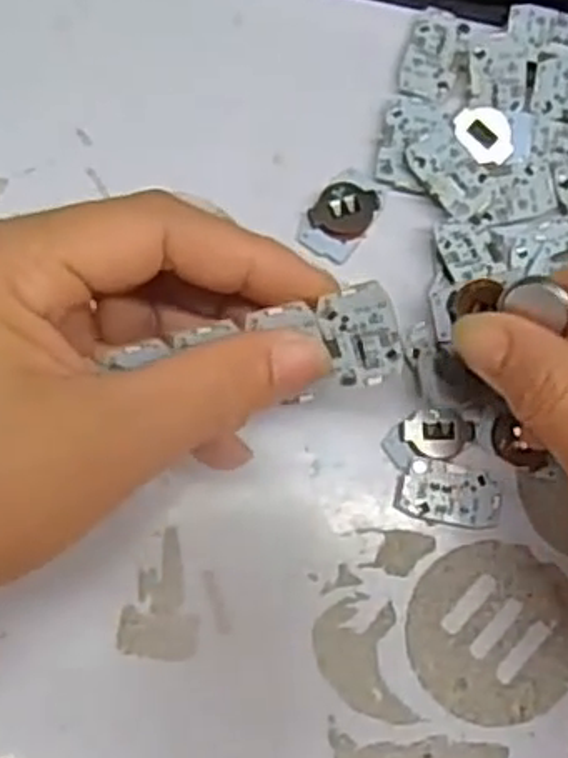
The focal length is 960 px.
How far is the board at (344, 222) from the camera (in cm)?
30.1
